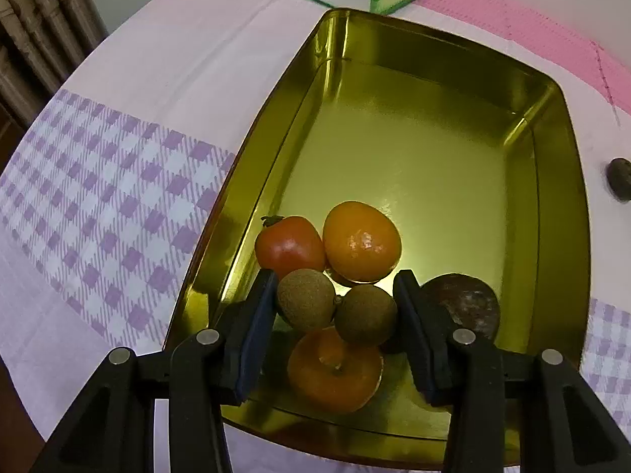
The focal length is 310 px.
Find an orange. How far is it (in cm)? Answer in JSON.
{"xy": [361, 241], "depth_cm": 13.8}
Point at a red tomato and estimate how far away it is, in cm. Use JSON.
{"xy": [289, 246], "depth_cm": 13.7}
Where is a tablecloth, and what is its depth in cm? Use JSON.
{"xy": [102, 178], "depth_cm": 17.4}
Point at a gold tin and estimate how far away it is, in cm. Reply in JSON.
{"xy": [560, 178], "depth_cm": 16.1}
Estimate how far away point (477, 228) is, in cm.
17.4
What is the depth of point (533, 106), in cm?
19.9
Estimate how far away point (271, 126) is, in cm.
15.5
